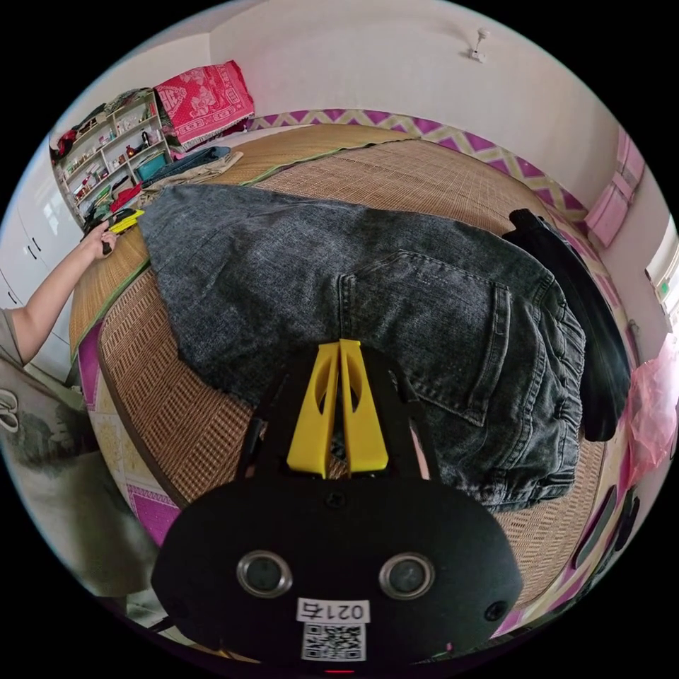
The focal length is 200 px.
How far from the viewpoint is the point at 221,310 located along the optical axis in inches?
10.57

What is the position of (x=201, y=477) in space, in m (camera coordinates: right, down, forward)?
(-0.185, 0.173, 0.189)

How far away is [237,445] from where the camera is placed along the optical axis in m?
0.216

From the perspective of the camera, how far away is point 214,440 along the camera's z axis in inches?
8.47

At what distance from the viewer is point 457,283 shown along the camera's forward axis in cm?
27.9

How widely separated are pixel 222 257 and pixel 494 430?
504mm

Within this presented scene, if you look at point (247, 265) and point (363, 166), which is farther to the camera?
point (363, 166)

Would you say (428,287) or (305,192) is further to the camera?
(305,192)

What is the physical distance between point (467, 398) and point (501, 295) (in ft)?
0.619

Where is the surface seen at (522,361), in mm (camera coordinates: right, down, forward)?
(251, 23, 212)

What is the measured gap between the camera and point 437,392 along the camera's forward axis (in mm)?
225

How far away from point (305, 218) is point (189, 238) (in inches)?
11.30

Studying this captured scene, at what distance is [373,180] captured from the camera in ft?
1.629

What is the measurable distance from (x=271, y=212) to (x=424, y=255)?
329 millimetres

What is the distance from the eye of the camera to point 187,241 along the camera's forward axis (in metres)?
0.349

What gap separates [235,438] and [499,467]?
337 millimetres

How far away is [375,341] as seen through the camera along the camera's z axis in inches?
9.99

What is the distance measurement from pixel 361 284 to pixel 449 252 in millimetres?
177

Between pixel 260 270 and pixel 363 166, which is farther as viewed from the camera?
pixel 363 166

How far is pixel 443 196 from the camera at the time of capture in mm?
489

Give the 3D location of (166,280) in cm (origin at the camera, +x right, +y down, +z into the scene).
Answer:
(-35.2, -13.0, 29.7)
